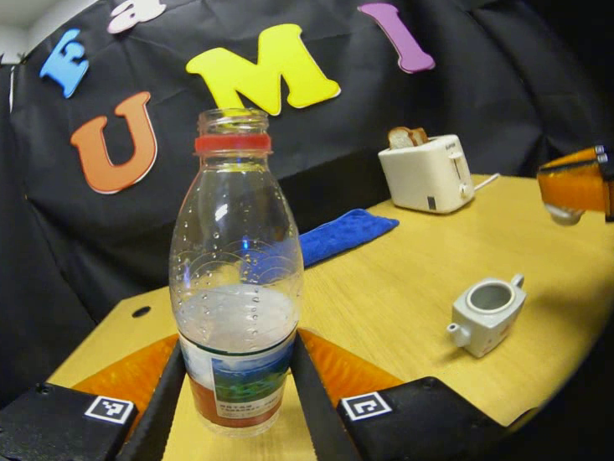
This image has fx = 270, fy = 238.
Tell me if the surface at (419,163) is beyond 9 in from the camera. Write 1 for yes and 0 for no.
1

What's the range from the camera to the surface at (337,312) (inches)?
Around 13.2 in.

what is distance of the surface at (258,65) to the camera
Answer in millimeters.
Around 529 mm.

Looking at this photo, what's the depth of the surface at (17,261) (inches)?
Around 15.6 in.

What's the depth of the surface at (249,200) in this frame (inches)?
Around 3.6 in.

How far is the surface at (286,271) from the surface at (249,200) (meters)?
Around 0.034 m.

